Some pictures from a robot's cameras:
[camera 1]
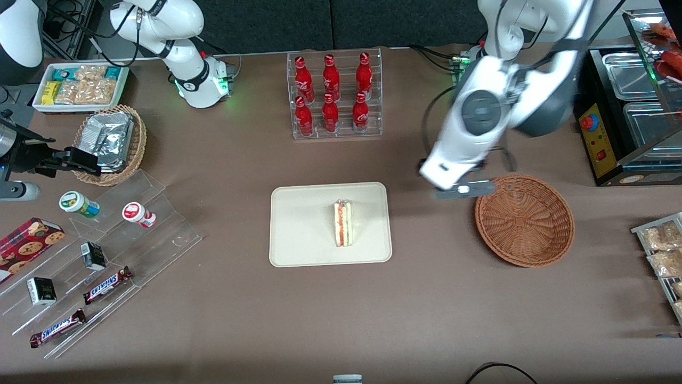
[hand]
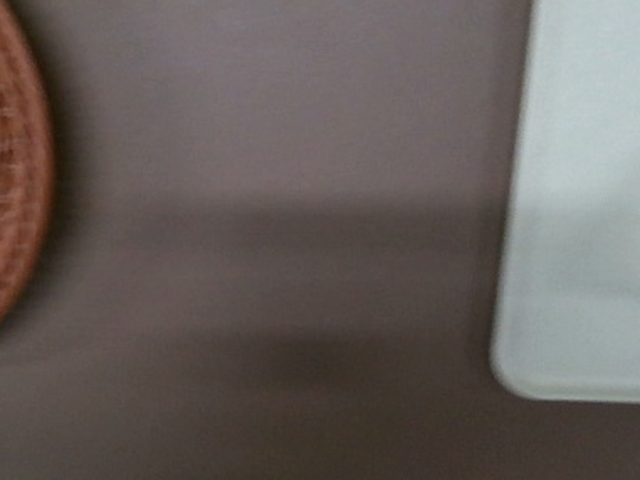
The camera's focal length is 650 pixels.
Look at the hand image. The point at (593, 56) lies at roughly 383 mm from the camera.
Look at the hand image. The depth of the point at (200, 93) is 383 mm.
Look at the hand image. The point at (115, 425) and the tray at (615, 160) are 358 mm apart.
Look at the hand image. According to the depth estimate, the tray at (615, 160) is 397 mm from the camera.
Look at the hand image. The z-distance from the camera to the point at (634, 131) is 393 mm.
